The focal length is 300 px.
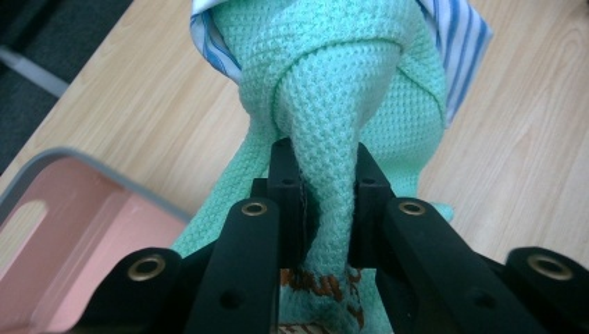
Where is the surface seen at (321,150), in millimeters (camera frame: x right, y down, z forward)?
(8, -5, 86)

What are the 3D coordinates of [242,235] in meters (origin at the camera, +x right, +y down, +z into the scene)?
(-0.011, 0.015, 0.066)

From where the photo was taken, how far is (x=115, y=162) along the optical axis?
1.081ft

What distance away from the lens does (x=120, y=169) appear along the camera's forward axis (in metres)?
0.33

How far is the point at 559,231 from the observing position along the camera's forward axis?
0.24 metres

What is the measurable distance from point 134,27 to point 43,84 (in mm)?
1079

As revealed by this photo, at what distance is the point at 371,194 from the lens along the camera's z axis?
3.22 inches

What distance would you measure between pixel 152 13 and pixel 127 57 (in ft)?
0.22

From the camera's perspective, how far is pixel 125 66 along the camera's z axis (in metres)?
0.37

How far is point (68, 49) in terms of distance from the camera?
3.839 feet

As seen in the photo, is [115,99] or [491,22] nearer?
[491,22]

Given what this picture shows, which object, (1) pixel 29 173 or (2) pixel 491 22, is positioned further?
(2) pixel 491 22

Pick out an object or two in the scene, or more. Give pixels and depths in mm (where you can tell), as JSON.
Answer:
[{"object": "mint-green knitted cloth", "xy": [347, 89], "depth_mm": 88}, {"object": "blue-striped white cloth", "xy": [456, 48]}]

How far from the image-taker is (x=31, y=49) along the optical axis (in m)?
1.20

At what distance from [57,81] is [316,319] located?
4.705 ft

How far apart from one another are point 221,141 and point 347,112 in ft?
0.81

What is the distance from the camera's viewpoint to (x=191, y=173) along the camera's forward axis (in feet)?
1.02

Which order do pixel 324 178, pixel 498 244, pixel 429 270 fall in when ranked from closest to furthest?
pixel 429 270
pixel 324 178
pixel 498 244
